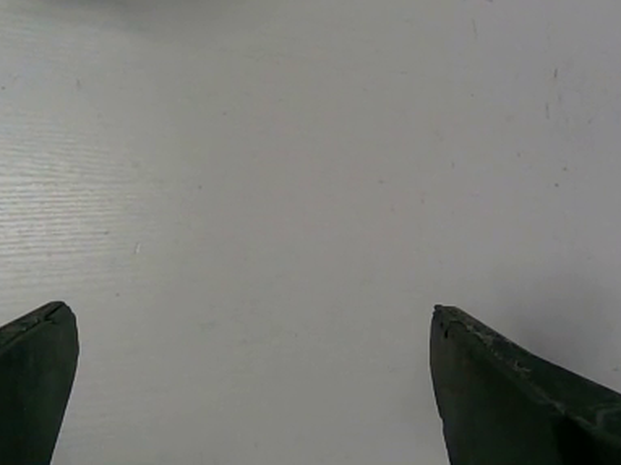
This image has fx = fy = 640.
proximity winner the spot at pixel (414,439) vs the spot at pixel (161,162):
spot at pixel (161,162)
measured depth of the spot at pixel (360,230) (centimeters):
44.7
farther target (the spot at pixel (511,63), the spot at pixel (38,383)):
spot at pixel (511,63)
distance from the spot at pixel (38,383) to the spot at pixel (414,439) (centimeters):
36.3
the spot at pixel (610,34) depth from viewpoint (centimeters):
67.1
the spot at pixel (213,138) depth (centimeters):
39.3
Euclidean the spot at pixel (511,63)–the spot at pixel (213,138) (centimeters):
31.0
